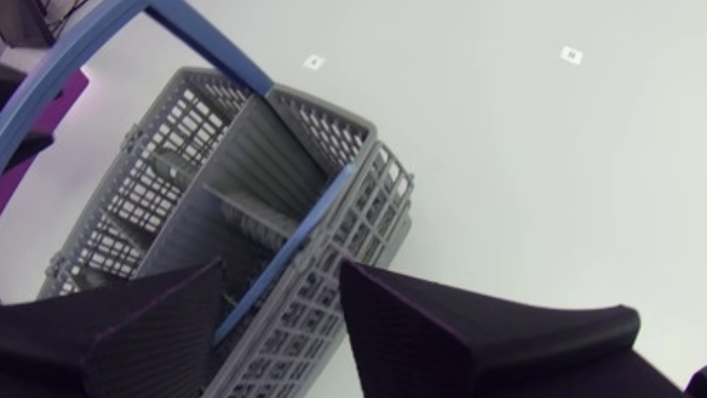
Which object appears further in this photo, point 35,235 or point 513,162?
point 35,235

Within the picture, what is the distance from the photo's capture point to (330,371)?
24.5cm

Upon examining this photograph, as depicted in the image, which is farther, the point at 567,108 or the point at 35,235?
the point at 35,235

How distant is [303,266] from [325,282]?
0.091 ft

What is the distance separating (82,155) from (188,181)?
1.124 feet

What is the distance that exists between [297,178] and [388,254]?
0.074m

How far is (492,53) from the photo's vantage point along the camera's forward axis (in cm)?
29.8

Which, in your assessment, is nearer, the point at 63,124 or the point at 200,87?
the point at 200,87

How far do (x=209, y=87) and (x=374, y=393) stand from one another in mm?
202

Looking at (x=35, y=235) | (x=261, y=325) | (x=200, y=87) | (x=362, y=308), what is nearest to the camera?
(x=362, y=308)

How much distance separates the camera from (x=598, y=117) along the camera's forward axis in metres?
0.250

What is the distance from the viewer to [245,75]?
0.176 meters

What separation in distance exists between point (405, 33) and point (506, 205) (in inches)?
7.12

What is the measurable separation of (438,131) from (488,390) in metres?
0.254

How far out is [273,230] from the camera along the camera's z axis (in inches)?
7.38

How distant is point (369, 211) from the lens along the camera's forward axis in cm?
20.0

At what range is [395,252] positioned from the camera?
10.13 inches

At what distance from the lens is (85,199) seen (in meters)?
0.393

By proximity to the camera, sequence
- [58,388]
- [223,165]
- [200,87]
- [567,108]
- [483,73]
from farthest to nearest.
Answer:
[483,73], [567,108], [200,87], [223,165], [58,388]

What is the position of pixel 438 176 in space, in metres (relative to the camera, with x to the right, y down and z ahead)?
(0.060, -0.015, 0.275)

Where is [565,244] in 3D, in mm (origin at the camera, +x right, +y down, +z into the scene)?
(139, 31, 230)

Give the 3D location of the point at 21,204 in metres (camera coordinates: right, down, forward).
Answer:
(-0.502, 0.020, 0.449)

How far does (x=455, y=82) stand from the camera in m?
0.299
